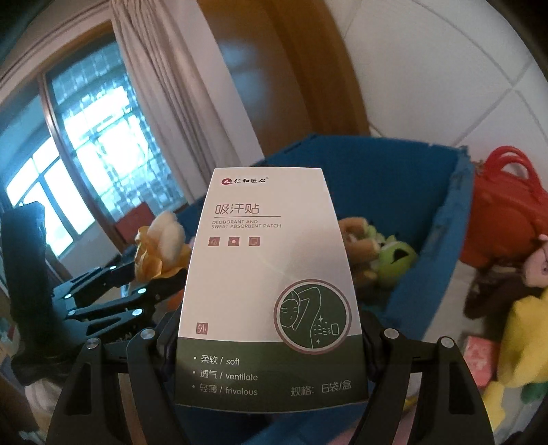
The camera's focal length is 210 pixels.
What's the camera's distance to the point at <202, 157>? Roughly is fine. 1161mm
What is the distance between the camera and the point at <233, 291>? Roughly is fine. 89mm
The point at <94, 287> or the point at <253, 299>: which one is nearer the camera? the point at <253, 299>
Which sits in front relative to the camera, the point at <147, 338> or the point at <311, 56>? the point at <147, 338>
